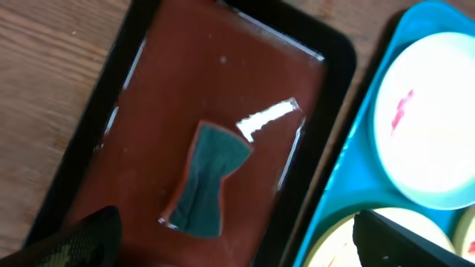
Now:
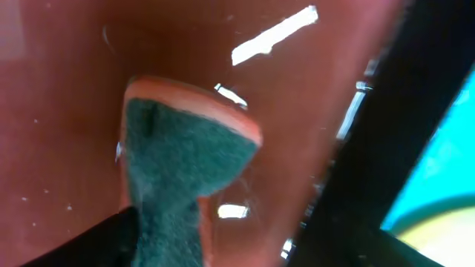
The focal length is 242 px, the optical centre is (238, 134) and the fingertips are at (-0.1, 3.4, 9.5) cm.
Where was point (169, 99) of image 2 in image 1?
[218, 127]
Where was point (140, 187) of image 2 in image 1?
[197, 167]
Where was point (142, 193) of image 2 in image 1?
[198, 170]
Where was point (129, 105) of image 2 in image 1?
[201, 126]
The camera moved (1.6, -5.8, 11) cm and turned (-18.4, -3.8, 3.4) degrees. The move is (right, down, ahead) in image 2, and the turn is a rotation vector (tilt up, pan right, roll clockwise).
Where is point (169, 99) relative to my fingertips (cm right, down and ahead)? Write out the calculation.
Same point in image 1: (218, 127)
Lens distortion: small
With the camera's turn undone = (218, 127) rotated by (18.4, 3.8, -3.4) degrees = (231, 47)
Disparity in x = 231 - 169 = 62 px
Pixels from centre = 231 - 238 = -7 px
Depth = (focal length * move right - pixels from centre * move ahead) / disparity = (242 * 1.6 - (-7) * 11) / 62 = (387.2 - (-77)) / 62 = 464.2 / 62 = 7.5 cm
Right of the camera = (x - centre x) * depth / focal length = (169 - 238) * 7.5 / 242 = -2.1 cm
Down from the camera = (y - centre y) * depth / focal length = (99 - 134) * 7.5 / 242 = -1.1 cm
From the fingertips = (right, down, depth) - fingertips = (-2.1, -1.1, 7.5) - (-0.1, 3.4, 9.5) = (-2.0, -4.5, -2.0) cm
Between the fingers? no
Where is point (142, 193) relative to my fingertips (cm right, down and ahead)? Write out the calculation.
Same point in image 1: (198, 170)
Lens distortion: small
With the camera's turn undone = (198, 170) rotated by (18.4, 3.8, -3.4) degrees = (214, 93)
Disparity in y = 93 - 193 = -100 px
Pixels from centre = 93 - 134 = -41 px
Depth = (focal length * move down - pixels from centre * move ahead) / disparity = (242 * (-5.8) - (-41) * 11) / (-100) = (-1403.6 - (-451)) / (-100) = -952.6 / (-100) = 9.5 cm
Right of the camera = (x - centre x) * depth / focal length = (142 - 238) * 9.5 / 242 = -3.8 cm
Down from the camera = (y - centre y) * depth / focal length = (193 - 134) * 9.5 / 242 = 2.3 cm
From the fingertips = (right, down, depth) - fingertips = (-3.8, 2.3, 9.5) - (-0.1, 3.4, 9.5) = (-3.7, -1.1, 0.0) cm
Between the fingers? maybe
